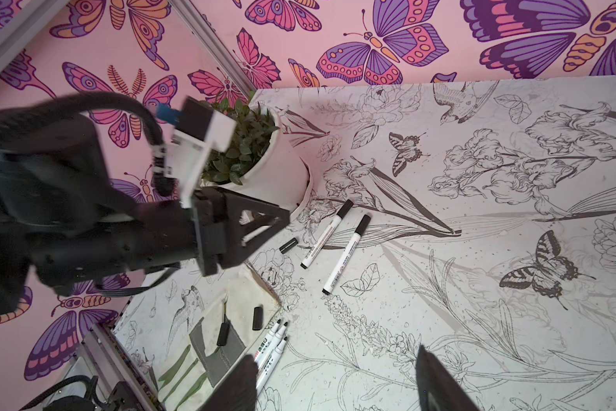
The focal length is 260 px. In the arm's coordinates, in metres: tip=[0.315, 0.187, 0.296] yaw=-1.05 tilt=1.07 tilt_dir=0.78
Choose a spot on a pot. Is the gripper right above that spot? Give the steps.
Pot: pixel (276, 169)
Spot straight below the gripper: (435, 383)
Error right in the image ≈ -0.181 m
Error up in the image ≈ 0.289 m
Image right, in the arm's axes = (cos(yaw), sin(yaw)) = (cos(-1.05), sin(-1.05)) = (0.498, -0.867)
Image up, in the arm's axes = (-sin(yaw), cos(yaw)) = (0.867, 0.498)
Move = error right × image right + error up × image up = -0.181 × (0.498, -0.867) + 0.289 × (0.867, 0.498) = (0.160, 0.301) m
Goal = tip + move = (0.315, 0.187) + (0.160, 0.301) = (0.475, 0.488) m
Distance to move = √(0.160² + 0.301²) = 0.341 m
Lined up (within 0.02 m)? 0.341 ≥ 0.02, so no
